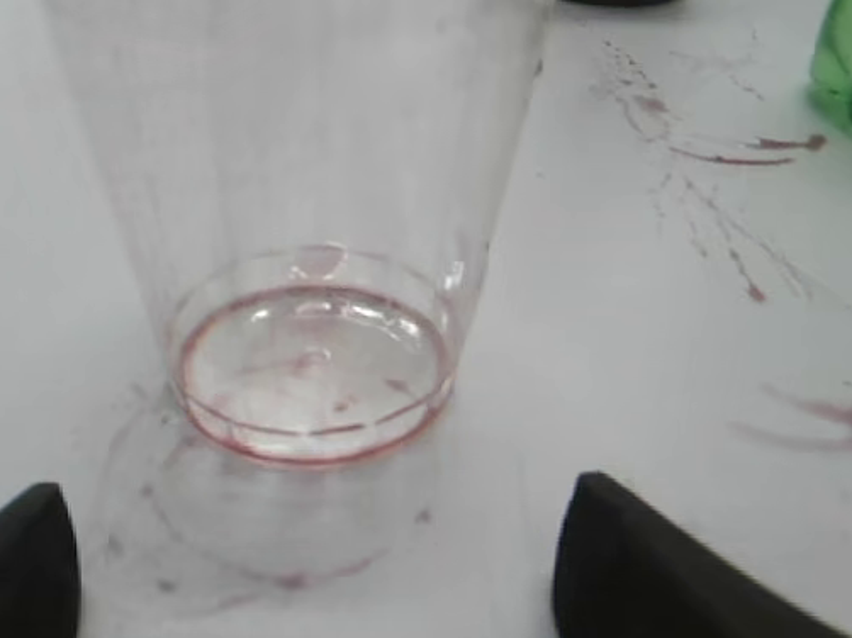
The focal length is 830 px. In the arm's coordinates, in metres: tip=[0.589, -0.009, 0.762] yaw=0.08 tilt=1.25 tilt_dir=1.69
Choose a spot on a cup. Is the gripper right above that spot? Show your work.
Cup: at (309, 323)
Where the gripper would land: (325, 575)
Error right in the image ≈ -0.002 m
Error up in the image ≈ 0.055 m
Image right, in the arm's axes = (cos(yaw), sin(yaw)) = (cos(0.08), sin(0.08)) = (0.997, 0.080)
Image up, in the arm's axes = (-sin(yaw), cos(yaw)) = (-0.080, 0.997)
Move = error right × image right + error up × image up = -0.002 × (0.997, 0.080) + 0.055 × (-0.080, 0.997) = (-0.006, 0.055) m
Goal = tip + move = (0.589, -0.009) + (-0.006, 0.055) = (0.583, 0.046) m
Length of the move = √((-0.006)² + 0.055²) = 0.055 m
Lined up (within 0.02 m)? 0.055 ≥ 0.02, so no
